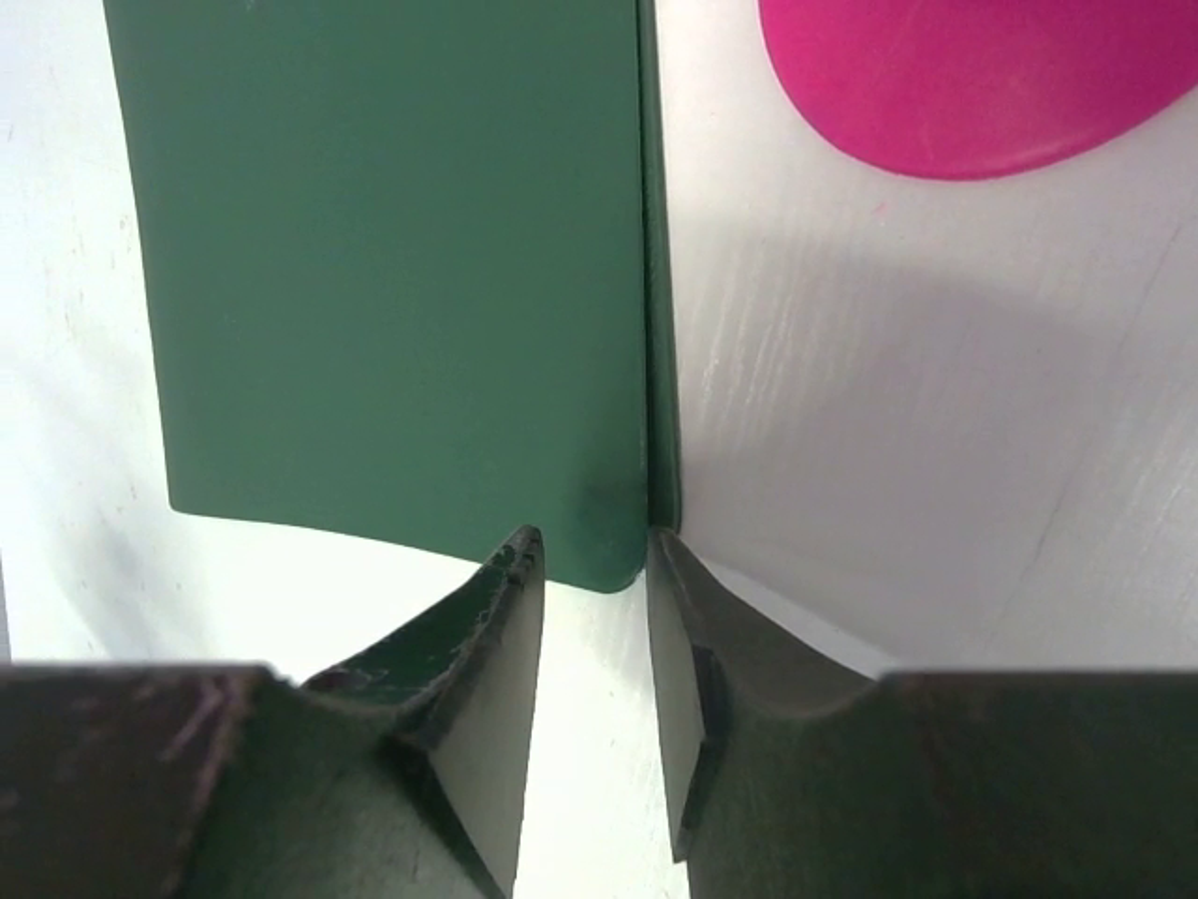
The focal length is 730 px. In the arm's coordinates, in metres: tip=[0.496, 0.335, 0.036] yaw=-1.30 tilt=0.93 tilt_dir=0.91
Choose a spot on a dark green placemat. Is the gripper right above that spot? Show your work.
Dark green placemat: pixel (388, 188)
Going straight down, the gripper lands at: (621, 531)
Error right in the picture ≈ -0.070 m
Error up in the picture ≈ 0.077 m
Picture right, in the arm's axes = (cos(yaw), sin(yaw)) = (cos(-1.30), sin(-1.30)) = (0.267, -0.964)
Picture up, in the arm's axes = (-sin(yaw), cos(yaw)) = (0.964, 0.267)
Move = error right × picture right + error up × picture up = -0.070 × (0.267, -0.964) + 0.077 × (0.964, 0.267) = (0.056, 0.088) m
New position = tip + move = (0.496, 0.335) + (0.056, 0.088) = (0.552, 0.423) m
Length of the move = √(0.056² + 0.088²) = 0.104 m
Lined up (within 0.02 m)? 0.104 ≥ 0.02, so no
